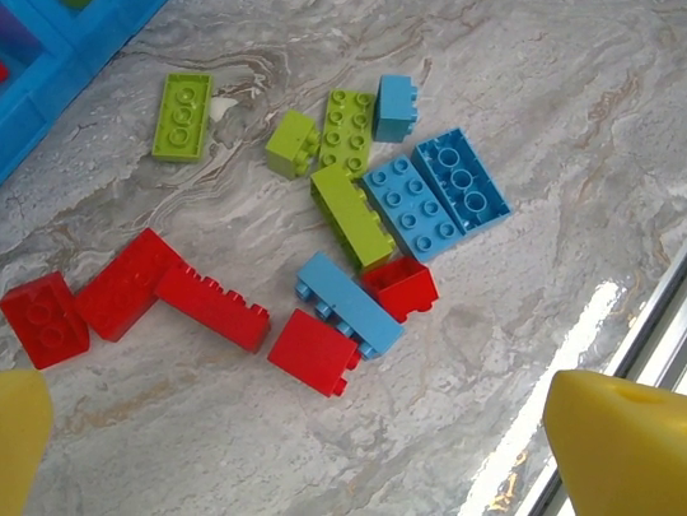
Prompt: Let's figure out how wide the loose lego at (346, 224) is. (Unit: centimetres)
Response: around 2.3 cm

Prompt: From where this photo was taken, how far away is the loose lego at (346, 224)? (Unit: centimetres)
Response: around 28.7 cm

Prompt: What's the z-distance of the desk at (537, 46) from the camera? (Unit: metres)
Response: around 0.359 m

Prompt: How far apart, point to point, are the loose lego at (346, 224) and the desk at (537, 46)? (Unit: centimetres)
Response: around 20.7 cm

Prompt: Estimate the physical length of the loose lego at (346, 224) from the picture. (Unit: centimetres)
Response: around 6.5 cm

